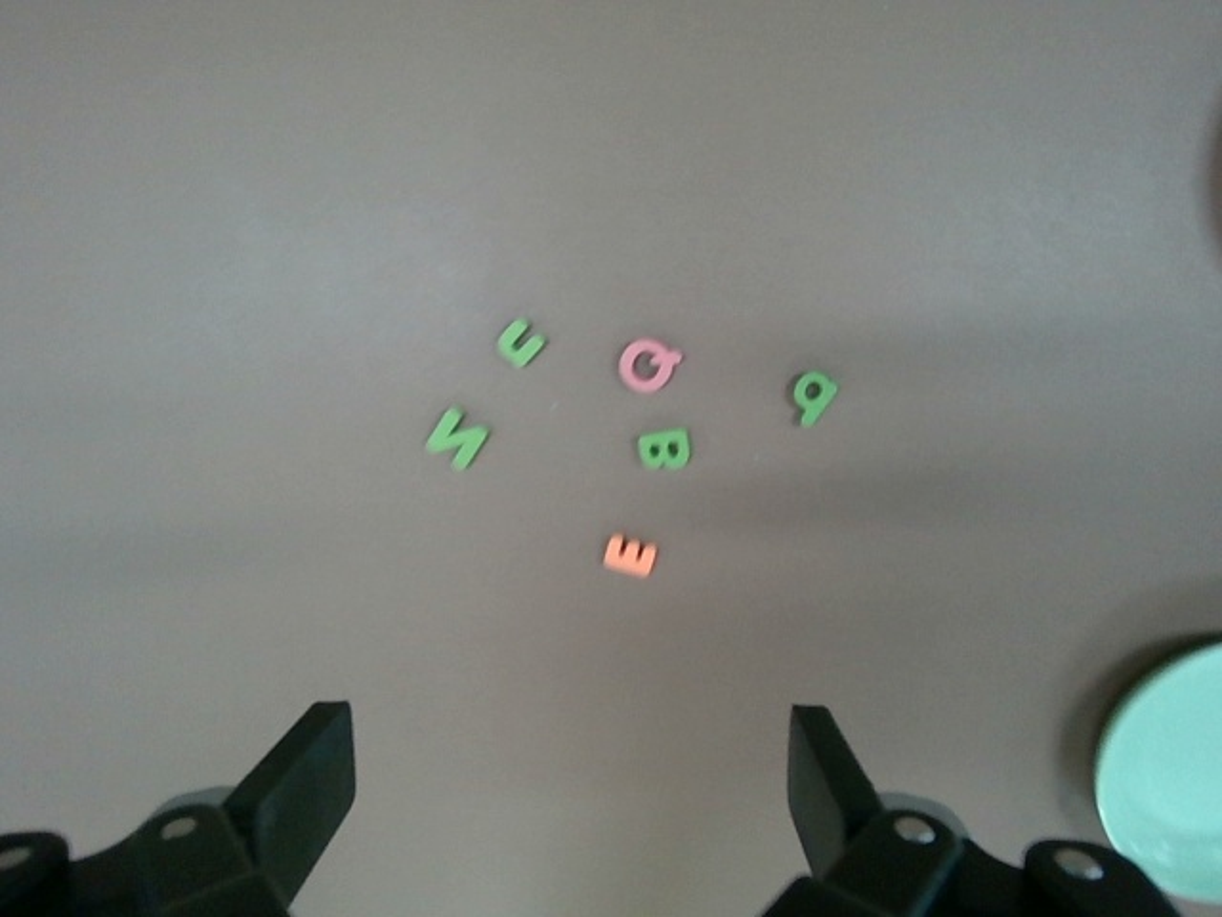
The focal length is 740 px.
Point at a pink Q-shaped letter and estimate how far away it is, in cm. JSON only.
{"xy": [663, 358], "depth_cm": 46.8}
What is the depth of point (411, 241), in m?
0.462
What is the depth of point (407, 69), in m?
0.442
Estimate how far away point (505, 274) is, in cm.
46.6
